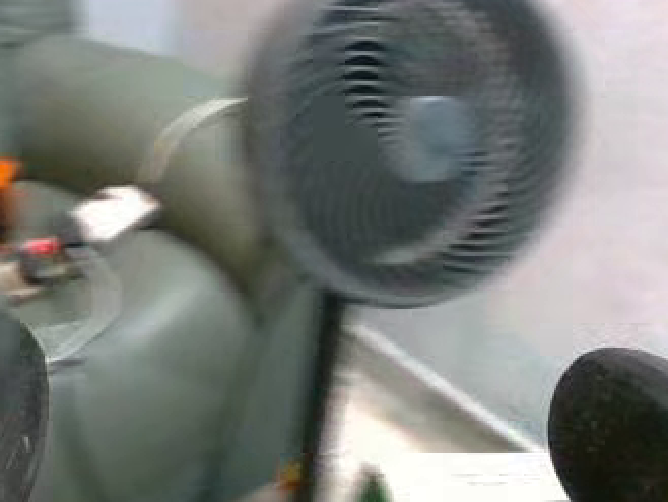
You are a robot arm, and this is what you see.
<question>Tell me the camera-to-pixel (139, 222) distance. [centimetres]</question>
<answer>about 93.9 centimeters</answer>
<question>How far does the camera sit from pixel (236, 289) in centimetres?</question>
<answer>about 89.1 centimeters</answer>
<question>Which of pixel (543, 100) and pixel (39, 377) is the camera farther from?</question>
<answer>pixel (543, 100)</answer>
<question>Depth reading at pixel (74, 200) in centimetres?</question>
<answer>about 107.2 centimeters</answer>
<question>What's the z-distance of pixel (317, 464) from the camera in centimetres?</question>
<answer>about 86.1 centimeters</answer>
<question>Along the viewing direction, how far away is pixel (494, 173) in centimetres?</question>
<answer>about 63.2 centimeters</answer>
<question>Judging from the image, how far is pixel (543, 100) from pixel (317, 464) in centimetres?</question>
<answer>about 43.6 centimeters</answer>
